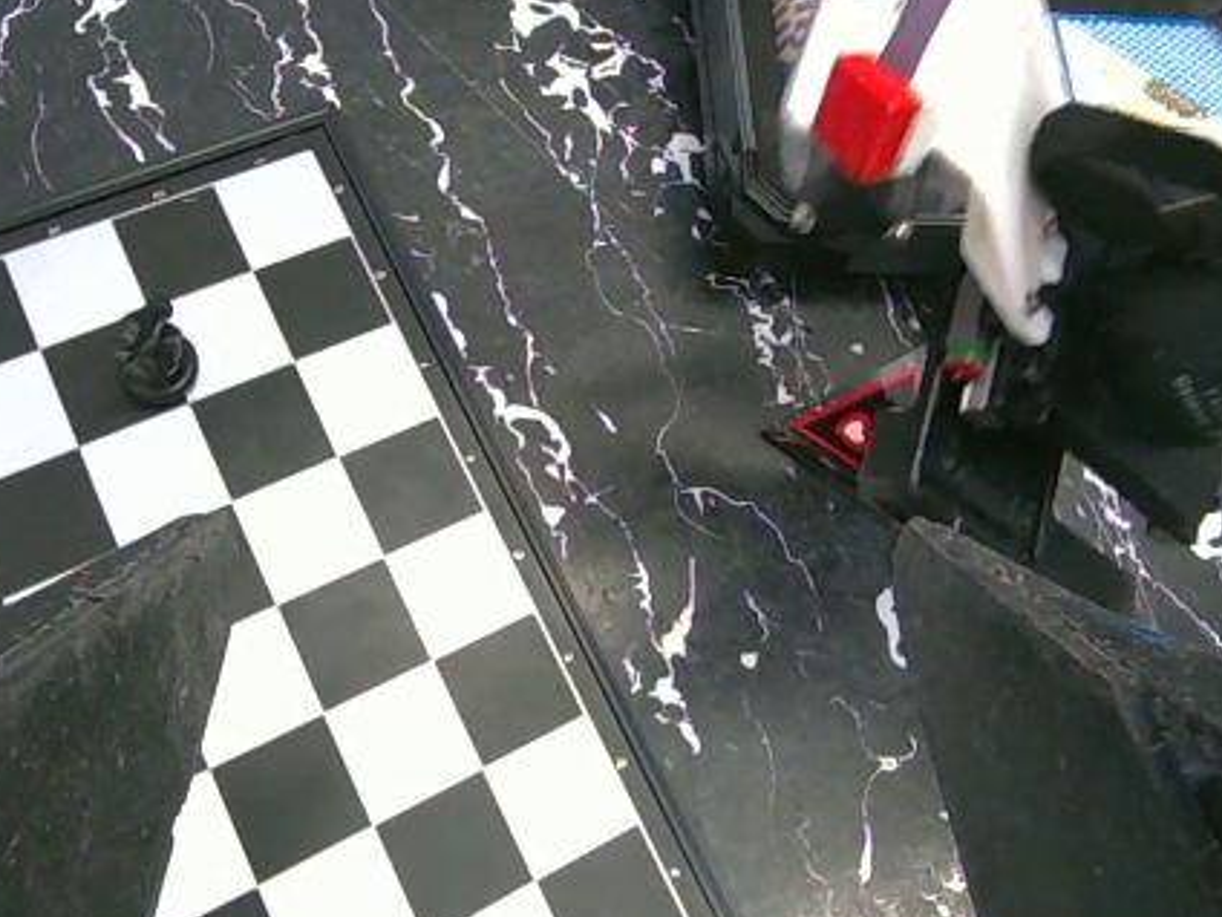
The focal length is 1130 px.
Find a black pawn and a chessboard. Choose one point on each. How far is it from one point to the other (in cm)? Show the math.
Black pawn: pixel (154, 350), depth ≈ 33.8 cm
Chessboard: pixel (436, 883), depth ≈ 32.6 cm
Difference in the image plane ≈ 17.7 cm
Depth difference = 33.8 - 32.6 = 1.2 cm
Total distance = sqrt(difference in the image plane^2 + depth difference^2) = sqrt(17.7^2 + 1.2^2) = 17.7 cm
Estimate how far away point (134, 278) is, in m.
0.37
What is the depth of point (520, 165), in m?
0.43
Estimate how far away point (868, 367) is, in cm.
42.7
